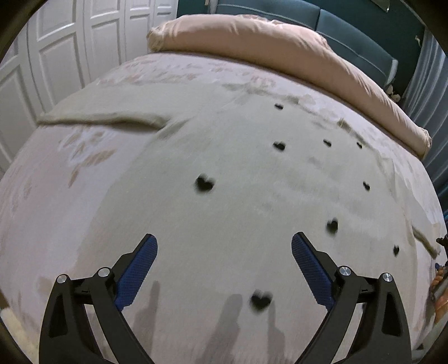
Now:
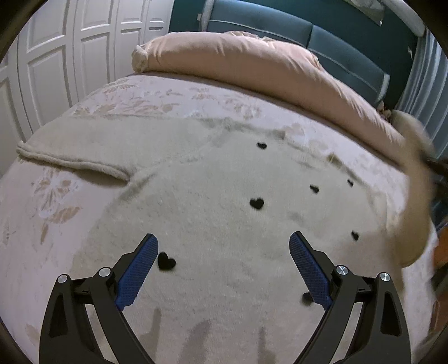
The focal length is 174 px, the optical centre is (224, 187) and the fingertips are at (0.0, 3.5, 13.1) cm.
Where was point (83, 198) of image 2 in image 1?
[118, 143]
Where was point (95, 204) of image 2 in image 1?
[131, 145]
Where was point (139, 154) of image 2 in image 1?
[170, 109]
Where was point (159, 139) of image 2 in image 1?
[188, 98]
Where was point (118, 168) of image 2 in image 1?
[152, 119]
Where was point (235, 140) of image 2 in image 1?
[256, 100]
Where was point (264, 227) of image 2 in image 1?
[286, 164]
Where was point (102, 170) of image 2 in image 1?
[137, 120]
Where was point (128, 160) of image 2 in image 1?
[161, 113]
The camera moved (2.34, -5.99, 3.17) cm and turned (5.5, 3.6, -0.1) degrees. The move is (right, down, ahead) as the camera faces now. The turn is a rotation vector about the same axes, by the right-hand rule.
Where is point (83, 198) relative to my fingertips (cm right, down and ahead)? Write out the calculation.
In image 1: (118, 143)
Lens distortion: too large to triangulate
Depth by eye ≈ 17.8 cm
Right of the camera ≈ -19.2 cm
Down from the camera ≈ 1.5 cm
Offset = (right, down, depth) - fingertips = (-19.2, 1.5, 17.8) - (0.0, 3.5, 13.1) = (-19.2, -2.0, 4.7) cm
Would closing now pinch that exact spot? no
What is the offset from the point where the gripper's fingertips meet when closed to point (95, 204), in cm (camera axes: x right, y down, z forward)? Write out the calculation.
In image 1: (131, 145)
Lens distortion: too large to triangulate
Depth by eye ≈ 18.0 cm
Right of the camera ≈ -16.8 cm
Down from the camera ≈ 2.2 cm
Offset = (right, down, depth) - fingertips = (-16.8, 2.2, 18.0) - (0.0, 3.5, 13.1) = (-16.8, -1.3, 4.9) cm
Would closing now pinch that exact spot? no
